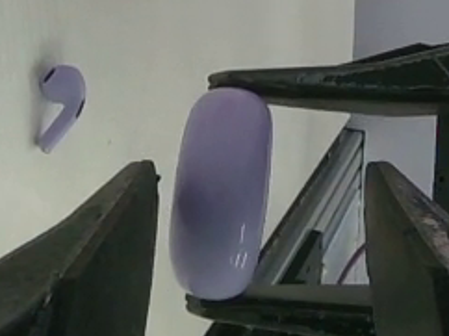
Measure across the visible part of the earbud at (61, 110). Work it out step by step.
Actual size ≈ 2.7 cm
Edge pixels: (60, 140), (63, 66)
Size in the image = √((63 - 60)² + (140 - 66)²) = 74 px
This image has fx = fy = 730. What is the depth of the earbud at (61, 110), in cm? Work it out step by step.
Depth = focal length · actual size / size in the image = 730 · 2.7 / 74 = 26.6 cm
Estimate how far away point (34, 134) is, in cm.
26.6
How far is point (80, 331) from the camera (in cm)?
8.4
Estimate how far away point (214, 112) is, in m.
0.16
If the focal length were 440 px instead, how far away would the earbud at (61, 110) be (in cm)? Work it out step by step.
Depth = focal length · actual size / size in the image = 440 · 2.7 / 74 = 16.1 cm
